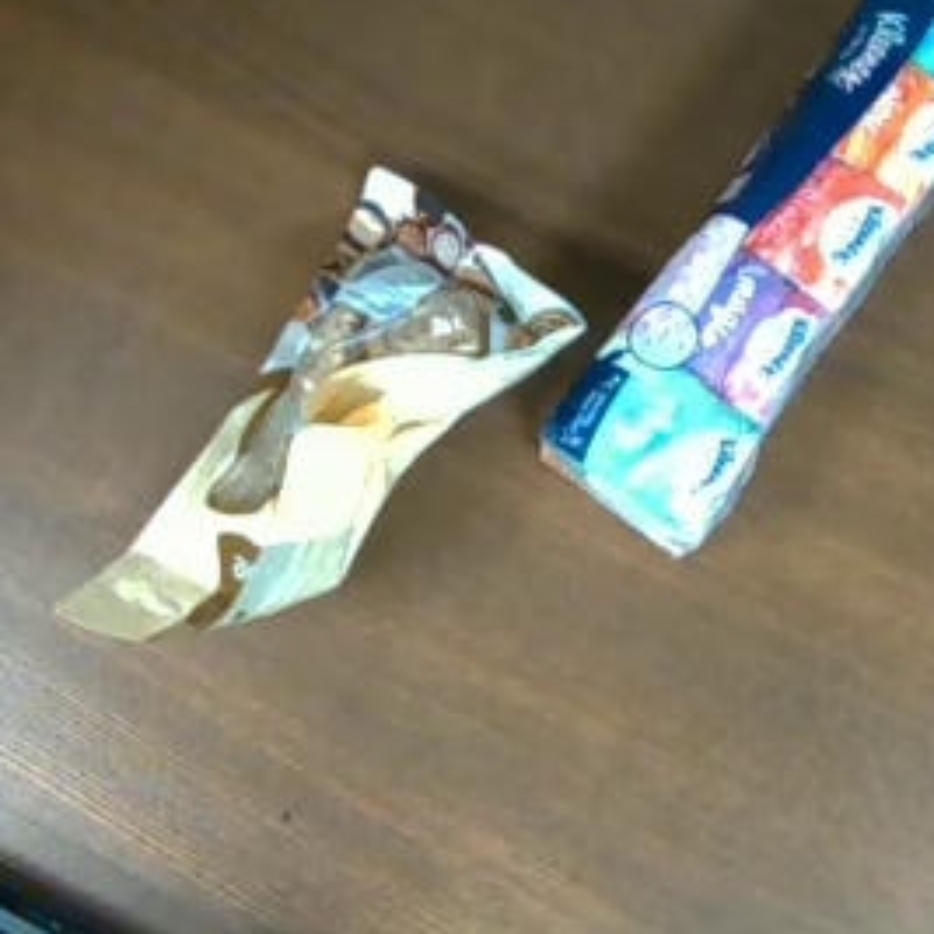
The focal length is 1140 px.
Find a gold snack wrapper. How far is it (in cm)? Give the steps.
Position in the image: (425, 327)
Edge pixels: (204, 628), (481, 245)
Size in the image = sqrt((481 - 204)^2 + (628 - 245)^2) = 473 px
True size ≈ 17.6 cm
Distance from the camera = focal length * true size / size in the image = 1140 * 17.6 / 473 = 42.4 cm
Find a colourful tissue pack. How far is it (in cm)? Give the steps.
Position in the image: (655, 428)
Edge pixels: (728, 190), (865, 292)
Size in the image = sqrt((865 - 728)^2 + (292 - 190)^2) = 171 px
True size ≈ 6.7 cm
Distance from the camera = focal length * true size / size in the image = 1140 * 6.7 / 171 = 44.7 cm
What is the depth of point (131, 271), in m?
0.488
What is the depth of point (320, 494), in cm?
41.8
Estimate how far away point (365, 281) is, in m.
0.456
